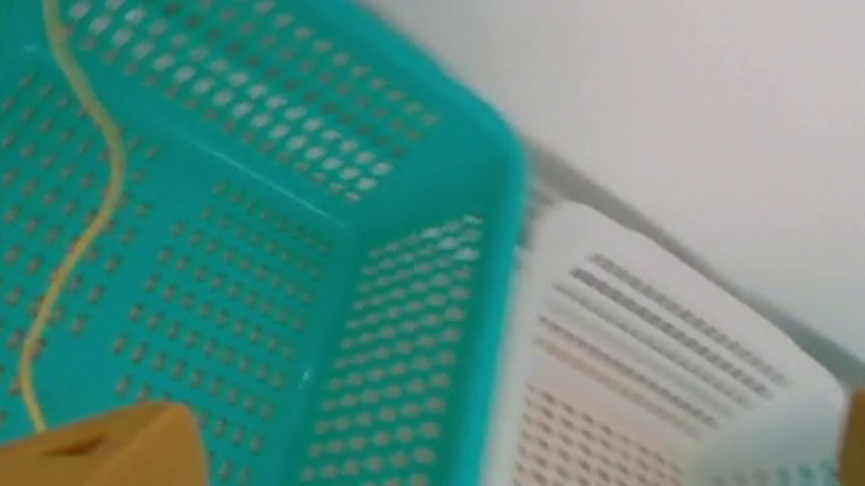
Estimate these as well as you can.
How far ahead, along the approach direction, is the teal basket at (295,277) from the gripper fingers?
Approximately 26.8 centimeters.
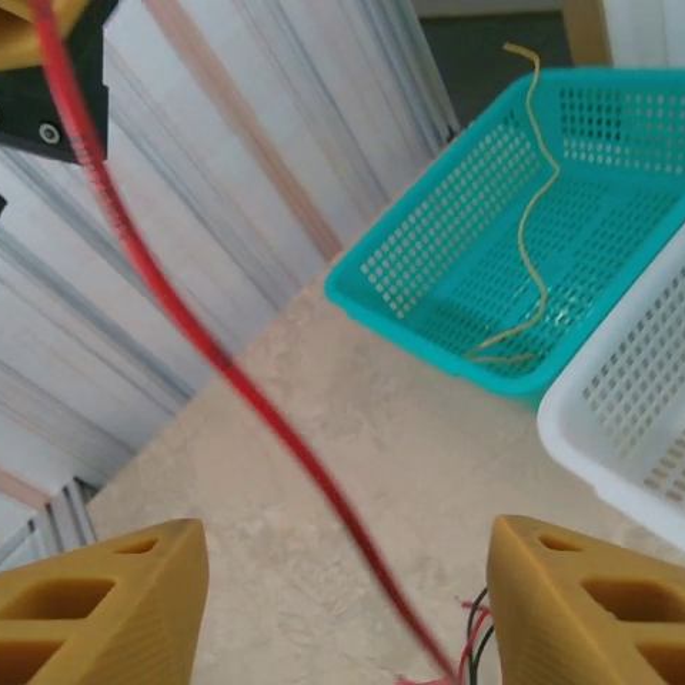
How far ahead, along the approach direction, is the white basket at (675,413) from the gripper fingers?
Approximately 27.9 centimeters.
